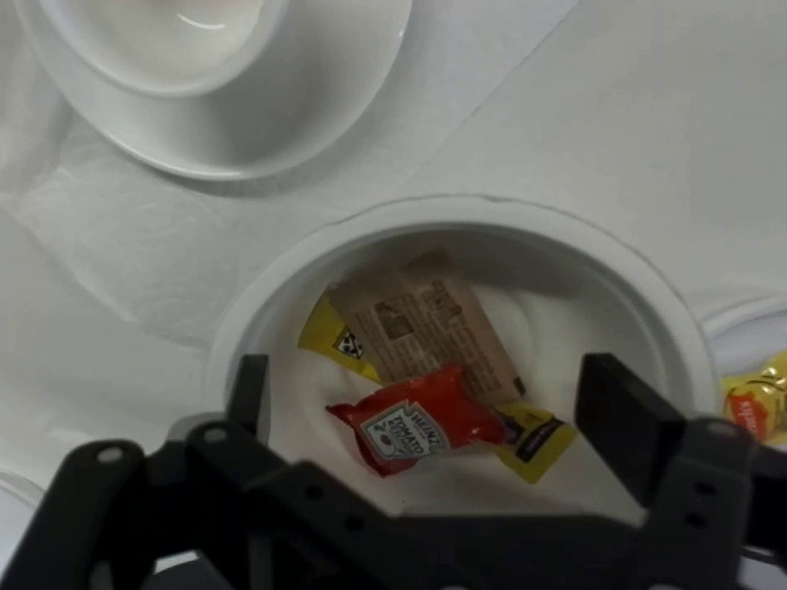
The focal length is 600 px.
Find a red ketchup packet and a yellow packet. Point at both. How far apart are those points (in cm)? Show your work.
Red ketchup packet: at (417, 419), depth: about 21.8 cm
Yellow packet: at (778, 398), depth: about 21.0 cm
Offset in the image plane: about 12.5 cm
Depth offset = 21.8 - 21.0 = 0.8 cm
Total distance = sqrt(offset in the image plane^2 + depth offset^2) = sqrt(12.5^2 + 0.8^2) = 12.5 cm
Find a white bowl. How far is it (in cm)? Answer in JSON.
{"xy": [577, 300], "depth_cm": 20.5}
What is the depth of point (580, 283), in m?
0.197
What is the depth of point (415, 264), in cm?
21.3
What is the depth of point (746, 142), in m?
0.186
